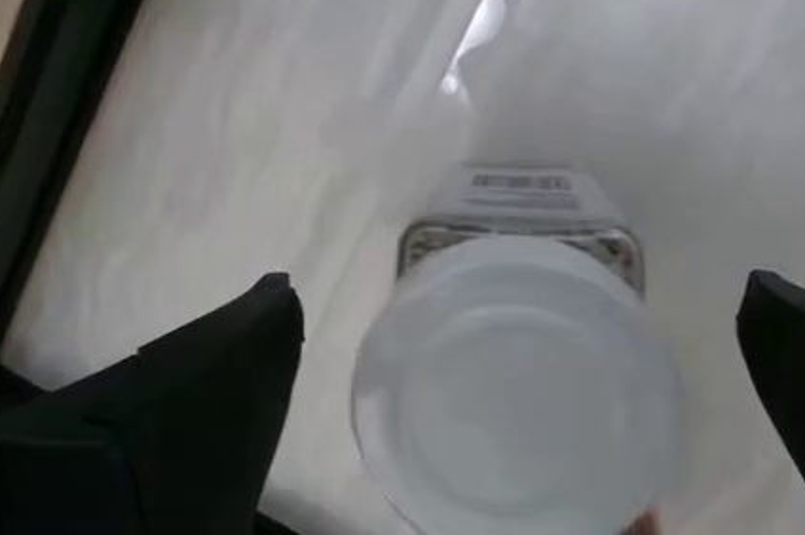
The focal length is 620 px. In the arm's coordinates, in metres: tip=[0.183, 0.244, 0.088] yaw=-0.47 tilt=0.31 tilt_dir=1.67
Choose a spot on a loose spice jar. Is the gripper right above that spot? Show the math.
Loose spice jar: pixel (513, 389)
Where the gripper would land: (521, 308)
Error right in the image ≈ 0.001 m
Error up in the image ≈ -0.004 m
Image right, in the arm's axes = (cos(yaw), sin(yaw)) = (cos(-0.47), sin(-0.47)) = (0.892, -0.453)
Image up, in the arm's axes = (-sin(yaw), cos(yaw)) = (0.453, 0.892)
Move = error right × image right + error up × image up = 0.001 × (0.892, -0.453) + (-0.004) × (0.453, 0.892) = (-0.001, -0.004) m
Target = tip + move = (0.183, 0.244) + (-0.001, -0.004) = (0.182, 0.240) m
Length of the move = √((-0.001)² + (-0.004)²) = 0.004 m
Lined up (within 0.02 m)? 0.004 < 0.02, so yes
